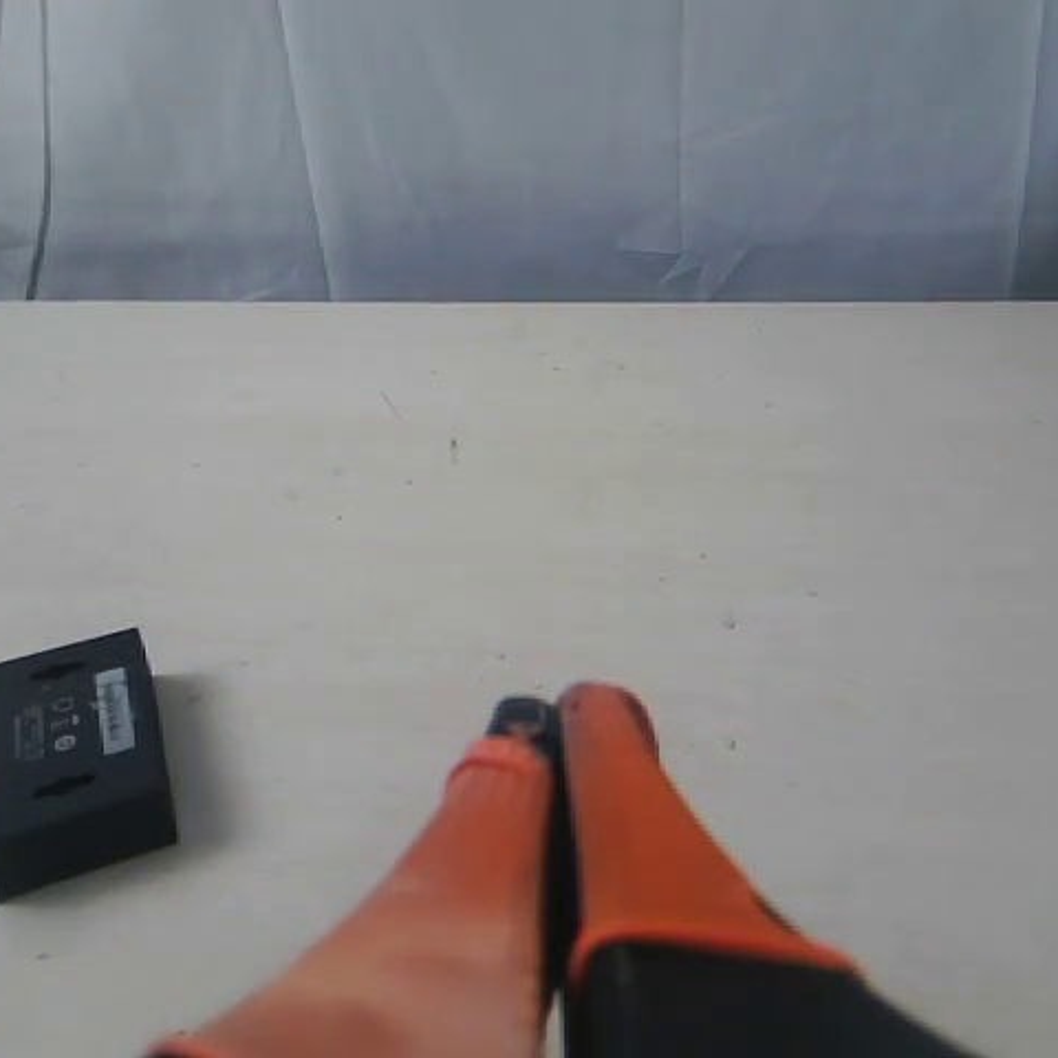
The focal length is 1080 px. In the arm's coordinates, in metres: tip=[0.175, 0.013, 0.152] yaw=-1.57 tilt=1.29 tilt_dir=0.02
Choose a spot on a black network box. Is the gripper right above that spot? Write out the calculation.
Black network box: pixel (76, 757)
Where the gripper would land: below the image
Gap right in the image ~ -0.151 m
Gap up in the image ~ 0.136 m
Image right, in the arm's axes = (cos(yaw), sin(yaw)) = (cos(-1.57), sin(-1.57)) = (0.001, -1.000)
Image up, in the arm's axes = (-sin(yaw), cos(yaw)) = (1.000, 0.001)
Move = gap right * image right + gap up * image up = -0.151 * (0.001, -1.000) + 0.136 * (1.000, 0.001) = (0.136, 0.151) m
Target = tip + move = (0.175, 0.013) + (0.136, 0.151) = (0.311, 0.164) m
Length of the move = sqrt(0.136**2 + 0.151**2) = 0.203 m
Lined up (within 0.02 m)? 0.203 >= 0.02, so no
